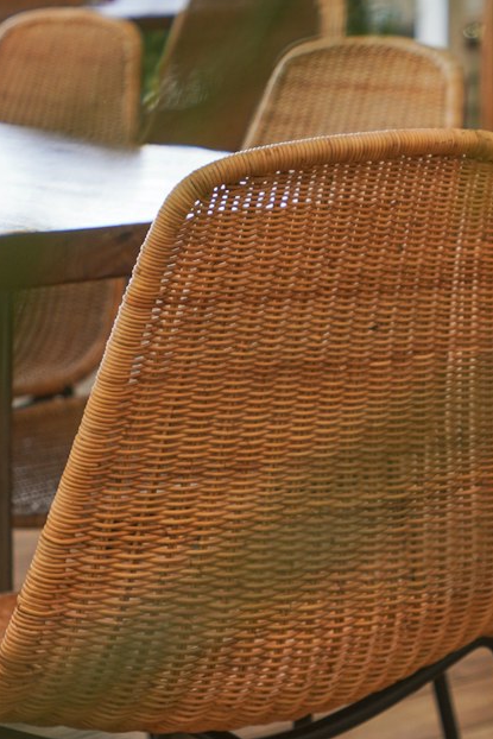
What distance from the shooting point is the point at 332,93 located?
1772mm

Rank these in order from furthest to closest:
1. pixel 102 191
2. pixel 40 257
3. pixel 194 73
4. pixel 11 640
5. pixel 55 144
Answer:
pixel 55 144 > pixel 102 191 > pixel 11 640 > pixel 40 257 > pixel 194 73

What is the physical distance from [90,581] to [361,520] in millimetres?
140

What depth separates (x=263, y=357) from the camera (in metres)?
0.99

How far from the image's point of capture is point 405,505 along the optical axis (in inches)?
42.4

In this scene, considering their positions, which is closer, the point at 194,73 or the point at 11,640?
the point at 194,73

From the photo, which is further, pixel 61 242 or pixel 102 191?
pixel 102 191

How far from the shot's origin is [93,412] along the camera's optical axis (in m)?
0.97

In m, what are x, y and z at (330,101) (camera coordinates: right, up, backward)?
(0.08, 0.24, -1.76)

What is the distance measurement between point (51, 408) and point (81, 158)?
0.24 meters

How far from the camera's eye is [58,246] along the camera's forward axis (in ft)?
3.84

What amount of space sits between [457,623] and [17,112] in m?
1.13

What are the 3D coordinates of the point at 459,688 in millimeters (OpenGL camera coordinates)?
(227, -339, -2126)

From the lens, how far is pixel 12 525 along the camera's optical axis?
60.9 inches

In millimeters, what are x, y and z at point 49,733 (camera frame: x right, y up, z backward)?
(-189, -350, -1954)

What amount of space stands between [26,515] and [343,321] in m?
0.60

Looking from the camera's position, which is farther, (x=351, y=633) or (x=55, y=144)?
(x=55, y=144)

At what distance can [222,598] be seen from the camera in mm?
1026

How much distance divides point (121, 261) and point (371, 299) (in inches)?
12.1

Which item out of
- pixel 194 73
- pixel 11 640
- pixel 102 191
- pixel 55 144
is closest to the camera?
pixel 194 73

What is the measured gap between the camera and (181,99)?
27cm

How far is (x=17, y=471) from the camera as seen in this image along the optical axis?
5.43 ft

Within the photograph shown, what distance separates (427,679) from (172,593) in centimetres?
23
